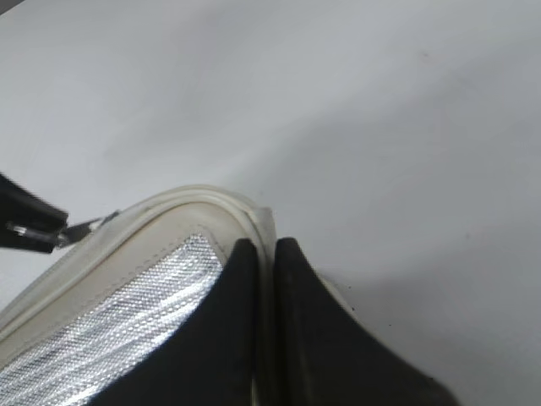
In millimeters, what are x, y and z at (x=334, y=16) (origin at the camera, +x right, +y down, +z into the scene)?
(42, -117, 284)

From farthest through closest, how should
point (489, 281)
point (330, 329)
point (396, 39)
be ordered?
point (396, 39)
point (489, 281)
point (330, 329)

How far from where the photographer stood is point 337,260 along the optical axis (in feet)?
0.736

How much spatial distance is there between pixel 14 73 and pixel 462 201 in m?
0.411

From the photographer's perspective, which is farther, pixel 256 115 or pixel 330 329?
pixel 256 115

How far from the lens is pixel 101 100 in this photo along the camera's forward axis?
0.341m

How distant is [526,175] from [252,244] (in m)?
0.162

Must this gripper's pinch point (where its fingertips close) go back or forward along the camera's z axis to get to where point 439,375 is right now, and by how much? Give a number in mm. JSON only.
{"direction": "forward", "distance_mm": 68}

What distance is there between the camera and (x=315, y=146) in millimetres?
254

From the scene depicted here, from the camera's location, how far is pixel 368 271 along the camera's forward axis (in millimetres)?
217

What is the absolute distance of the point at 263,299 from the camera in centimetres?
10.2

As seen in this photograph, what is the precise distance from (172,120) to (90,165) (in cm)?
7.3

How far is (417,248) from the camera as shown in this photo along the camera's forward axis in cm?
21.3

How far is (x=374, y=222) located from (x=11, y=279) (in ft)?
0.866

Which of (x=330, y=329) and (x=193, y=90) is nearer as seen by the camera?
(x=330, y=329)

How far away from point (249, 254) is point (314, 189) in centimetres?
14.2

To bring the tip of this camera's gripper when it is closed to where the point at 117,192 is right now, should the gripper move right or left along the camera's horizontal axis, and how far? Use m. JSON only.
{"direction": "left", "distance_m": 0.109}

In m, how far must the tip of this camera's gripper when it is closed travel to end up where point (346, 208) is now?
0.121

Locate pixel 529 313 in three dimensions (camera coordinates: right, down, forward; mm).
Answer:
(114, 56, 186)

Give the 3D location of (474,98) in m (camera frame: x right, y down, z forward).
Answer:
(0.111, -0.049, 0.229)

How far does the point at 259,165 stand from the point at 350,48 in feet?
0.315

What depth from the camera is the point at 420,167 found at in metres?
0.226

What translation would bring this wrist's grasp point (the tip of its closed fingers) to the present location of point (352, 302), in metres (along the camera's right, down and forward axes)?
(0.042, 0.034, 0.093)

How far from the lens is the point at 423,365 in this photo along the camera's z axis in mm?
193

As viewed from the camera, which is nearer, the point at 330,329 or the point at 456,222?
the point at 330,329

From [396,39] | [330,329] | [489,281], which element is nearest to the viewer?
[330,329]

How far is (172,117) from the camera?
1.003 feet
